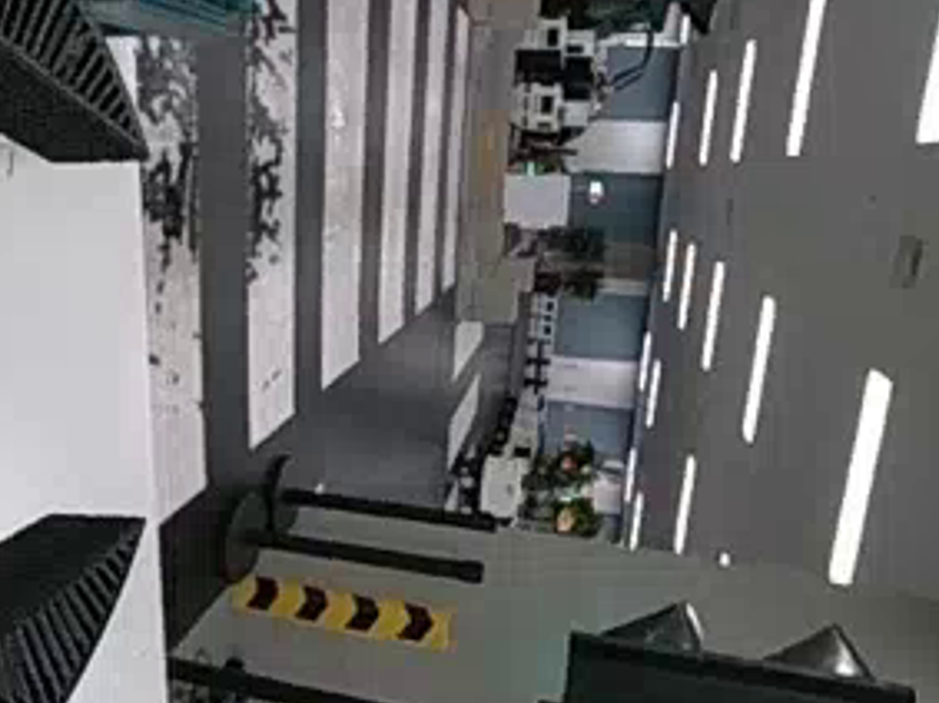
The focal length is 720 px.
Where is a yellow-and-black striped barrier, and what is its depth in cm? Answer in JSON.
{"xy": [379, 618], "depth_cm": 247.7}
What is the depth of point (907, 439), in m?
3.354
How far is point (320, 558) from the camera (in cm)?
273.0
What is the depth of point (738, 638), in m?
2.442
